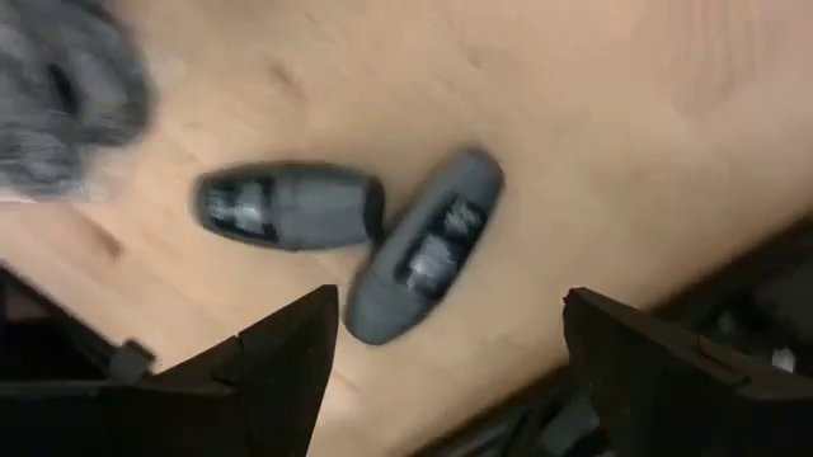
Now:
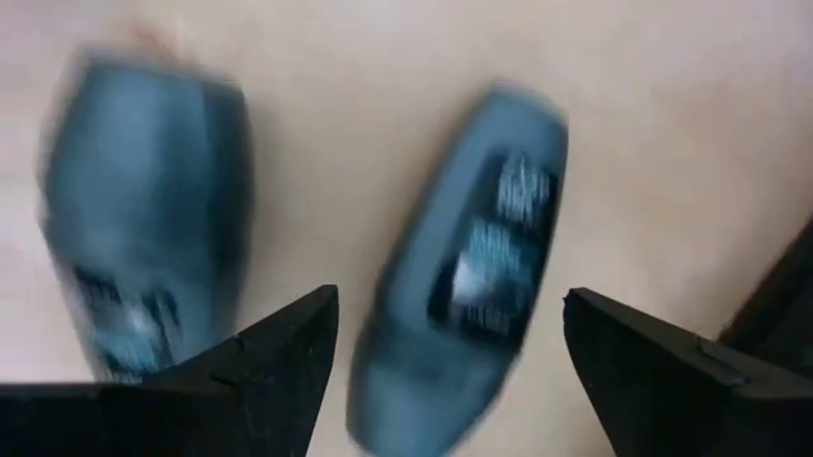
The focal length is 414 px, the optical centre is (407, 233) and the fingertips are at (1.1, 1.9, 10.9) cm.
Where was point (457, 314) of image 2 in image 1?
[409, 279]
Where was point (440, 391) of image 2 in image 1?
[391, 309]
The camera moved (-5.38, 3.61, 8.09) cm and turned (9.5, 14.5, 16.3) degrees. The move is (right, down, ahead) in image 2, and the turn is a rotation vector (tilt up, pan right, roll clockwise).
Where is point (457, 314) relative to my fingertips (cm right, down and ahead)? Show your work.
Same point in image 1: (409, 279)
Lens distortion: small
With the camera's turn undone = (409, 279) rotated by (-9.5, -14.5, -16.3) degrees = (326, 365)
Shift in x = 326 − 457 = -131 px
Pixels from centre = 326 − 407 = -81 px
Depth = (focal length × move right − pixels from centre × move ahead) ÷ shift = (414 × (-5.38) − (-81) × 8.09) ÷ (-131) = (-2227.32 − (-655.29)) ÷ (-131) = -1572.03 ÷ (-131) = 12.0 cm
Right of the camera = (x − centre x) × depth ÷ focal length = (457 − 407) × 12.0 ÷ 414 = 1.4 cm
Down from the camera = (y − centre y) × depth ÷ focal length = (314 − 233) × 12.0 ÷ 414 = 2.3 cm
Offset = (right, down, depth) − fingertips = (1.4, 2.3, 12.0) − (1.1, 1.9, 10.9) = (0.3, 0.4, 1.1) cm
Between the fingers? maybe
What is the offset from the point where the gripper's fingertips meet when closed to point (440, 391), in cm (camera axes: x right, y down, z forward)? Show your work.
Same point in image 1: (391, 309)
Lens distortion: small
With the camera's turn undone = (391, 309) rotated by (-9.5, -14.5, -16.3) degrees = (315, 404)
Shift in x = 315 − 440 = -125 px
Pixels from centre = 315 − 407 = -92 px
Depth = (focal length × move right − pixels from centre × move ahead) ÷ shift = (414 × (-5.38) − (-92) × 8.09) ÷ (-125) = (-2227.32 − (-744.28)) ÷ (-125) = -1483.04 ÷ (-125) = 11.9 cm
Right of the camera = (x − centre x) × depth ÷ focal length = (440 − 407) × 11.9 ÷ 414 = 0.9 cm
Down from the camera = (y − centre y) × depth ÷ focal length = (391 − 233) × 11.9 ÷ 414 = 4.5 cm
Offset = (right, down, depth) − fingertips = (0.9, 4.5, 11.9) − (1.1, 1.9, 10.9) = (-0.2, 2.6, 1.0) cm
Between the fingers? no
